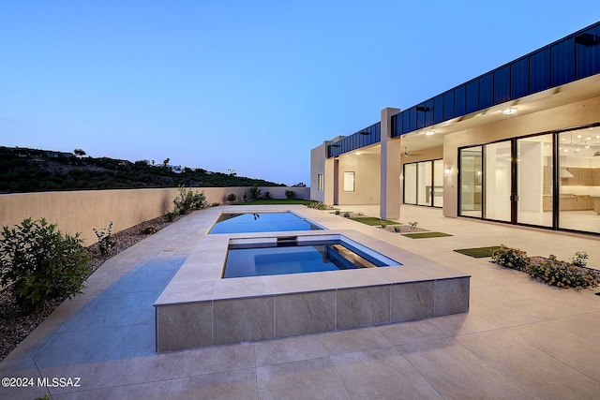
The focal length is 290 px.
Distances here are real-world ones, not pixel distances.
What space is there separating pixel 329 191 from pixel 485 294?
1477 cm

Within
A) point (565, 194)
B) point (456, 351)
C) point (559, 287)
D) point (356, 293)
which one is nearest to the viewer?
point (456, 351)

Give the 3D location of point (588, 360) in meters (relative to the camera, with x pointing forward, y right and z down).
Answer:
(2.34, 2.35, 1.31)

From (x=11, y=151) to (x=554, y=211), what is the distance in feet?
80.6

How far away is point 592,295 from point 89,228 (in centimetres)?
923

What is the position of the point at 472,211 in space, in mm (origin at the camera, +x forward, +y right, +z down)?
(11055, 6655, 433)

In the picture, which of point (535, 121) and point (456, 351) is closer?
point (456, 351)

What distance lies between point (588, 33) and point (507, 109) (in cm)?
256

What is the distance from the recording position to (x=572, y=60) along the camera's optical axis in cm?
521

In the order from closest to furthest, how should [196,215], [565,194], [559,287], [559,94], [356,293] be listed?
1. [356,293]
2. [559,287]
3. [559,94]
4. [565,194]
5. [196,215]

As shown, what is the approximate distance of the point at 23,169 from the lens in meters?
14.7

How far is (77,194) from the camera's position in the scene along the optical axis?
627 cm

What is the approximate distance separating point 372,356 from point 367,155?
16.9 metres

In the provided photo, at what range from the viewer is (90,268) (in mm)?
4887

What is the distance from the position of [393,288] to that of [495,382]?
3.67 ft

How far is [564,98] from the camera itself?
22.6ft

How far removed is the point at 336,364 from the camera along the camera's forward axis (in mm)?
2303

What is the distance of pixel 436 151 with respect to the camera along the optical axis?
1617 centimetres

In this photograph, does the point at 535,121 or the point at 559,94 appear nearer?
the point at 559,94

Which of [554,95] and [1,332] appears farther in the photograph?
[554,95]

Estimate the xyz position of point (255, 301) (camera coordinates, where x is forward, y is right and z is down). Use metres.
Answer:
(2.70, -0.42, 0.95)

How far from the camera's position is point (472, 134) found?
10.8m

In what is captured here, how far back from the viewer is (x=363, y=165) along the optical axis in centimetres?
1855
